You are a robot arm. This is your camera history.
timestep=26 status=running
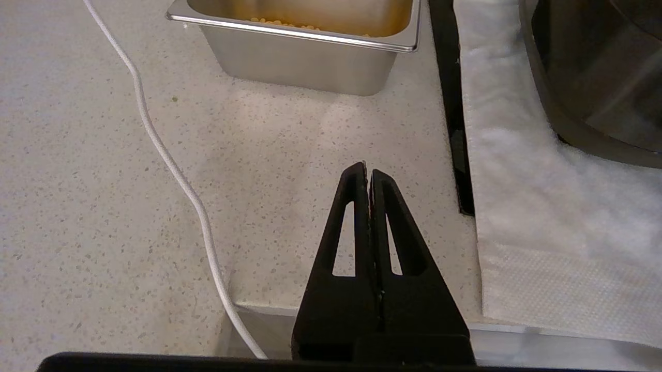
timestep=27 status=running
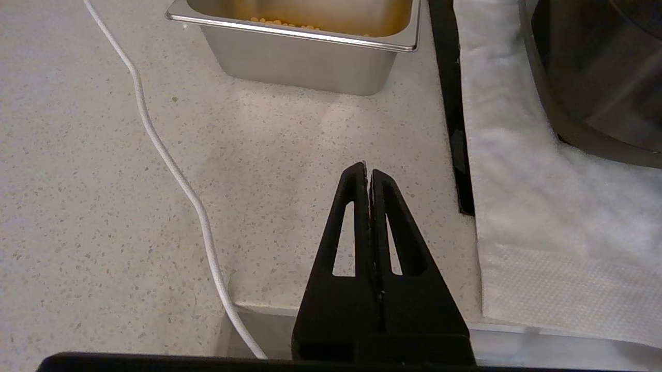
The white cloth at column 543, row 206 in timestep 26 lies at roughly 33.3 cm from the camera.
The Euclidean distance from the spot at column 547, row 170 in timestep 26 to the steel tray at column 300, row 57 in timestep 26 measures 28.9 cm.
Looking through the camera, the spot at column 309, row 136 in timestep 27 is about 37.1 cm away.
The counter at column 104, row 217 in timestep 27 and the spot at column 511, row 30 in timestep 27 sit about 56.3 cm from each other.
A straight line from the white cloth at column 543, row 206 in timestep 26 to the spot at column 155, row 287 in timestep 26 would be 36.6 cm long.
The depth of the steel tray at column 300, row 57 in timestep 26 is 35.2 cm.
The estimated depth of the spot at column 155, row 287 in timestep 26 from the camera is 27.5 cm.
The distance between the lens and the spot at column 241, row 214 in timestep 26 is 31.4 cm.
